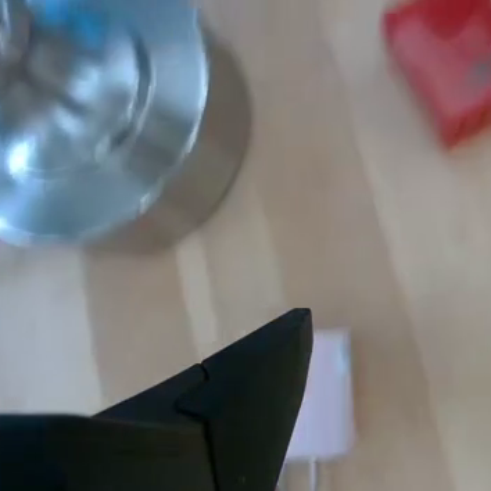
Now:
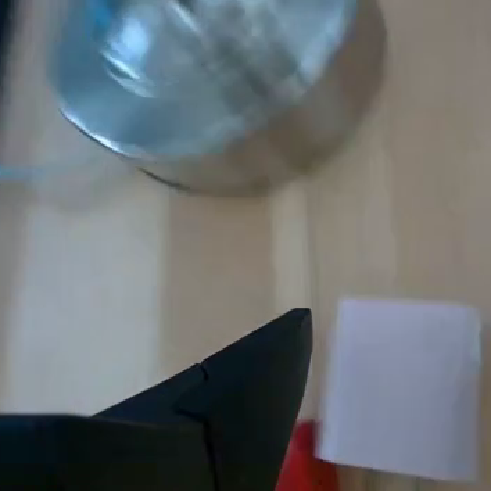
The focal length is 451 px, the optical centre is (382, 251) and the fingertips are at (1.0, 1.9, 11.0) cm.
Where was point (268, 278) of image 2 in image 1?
[183, 321]
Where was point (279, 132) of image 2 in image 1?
[175, 194]
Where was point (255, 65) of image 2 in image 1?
[141, 139]
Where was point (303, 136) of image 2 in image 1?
[193, 197]
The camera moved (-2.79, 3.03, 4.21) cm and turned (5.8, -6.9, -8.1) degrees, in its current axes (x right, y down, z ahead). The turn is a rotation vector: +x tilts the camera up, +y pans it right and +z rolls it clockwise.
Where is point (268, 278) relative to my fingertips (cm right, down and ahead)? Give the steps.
Same point in image 1: (183, 321)
Lens distortion: small
With the camera's turn undone = (183, 321) rotated by (-5.8, 6.9, 8.1) degrees = (231, 340)
Shift in y = 340 - 278 = 62 px
Pixels from centre = 340 - 251 = 89 px
Depth = (focal length * move down - pixels from centre * move ahead) / shift = (451 * 3.03 - 89 * 4.21) / 62 = (1366.53 - 374.69) / 62 = 991.84 / 62 = 16.0 cm
Right of the camera = (x - centre x) * depth / focal length = (268 - 382) * 16.0 / 451 = -4.0 cm
Down from the camera = (y - centre y) * depth / focal length = (278 - 251) * 16.0 / 451 = 1.0 cm
Offset = (right, down, depth) - fingertips = (-4.0, 1.0, 16.0) - (1.0, 1.9, 11.0) = (-5.0, -0.9, 5.0) cm
Would the fingertips close on that exact spot? no
